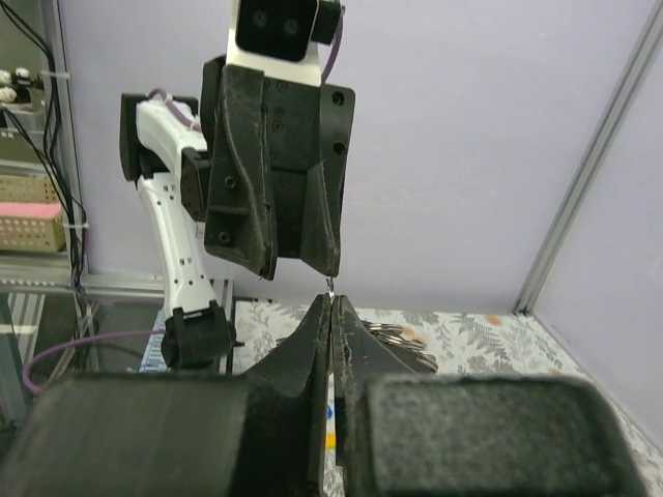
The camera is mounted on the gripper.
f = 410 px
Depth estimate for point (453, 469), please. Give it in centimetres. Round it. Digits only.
3
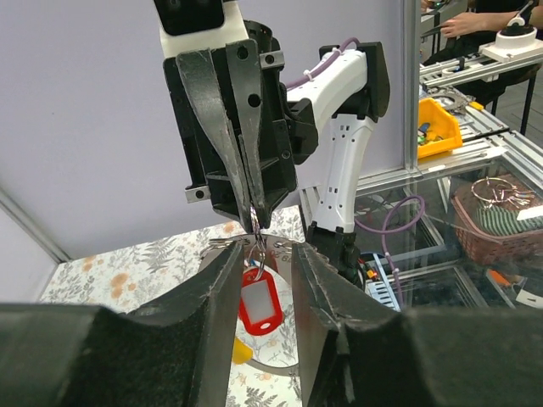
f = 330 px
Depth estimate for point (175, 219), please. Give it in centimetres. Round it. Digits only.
93
